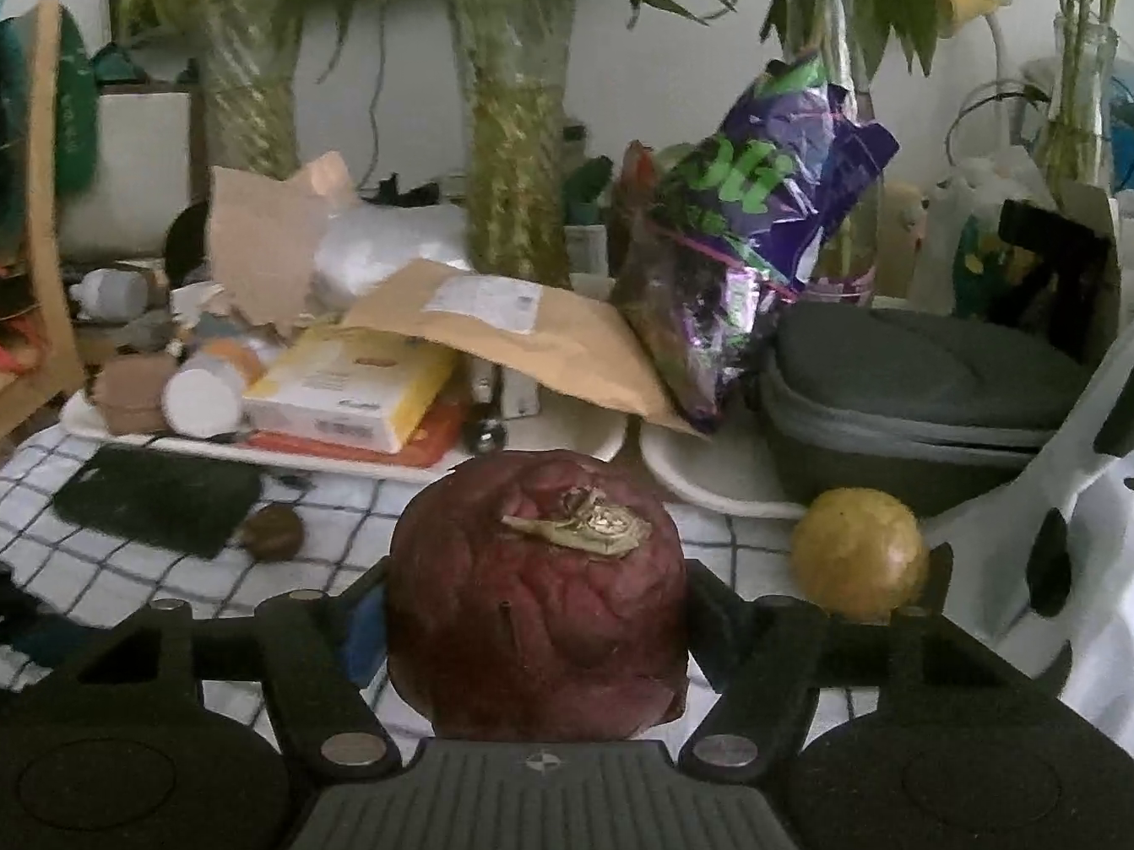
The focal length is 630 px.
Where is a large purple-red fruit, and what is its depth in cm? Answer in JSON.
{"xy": [514, 634], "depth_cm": 10.0}
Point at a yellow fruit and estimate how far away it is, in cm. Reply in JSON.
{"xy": [861, 558], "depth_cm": 22.8}
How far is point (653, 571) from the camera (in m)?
0.107
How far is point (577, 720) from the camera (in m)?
0.097
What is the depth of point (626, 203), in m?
0.718
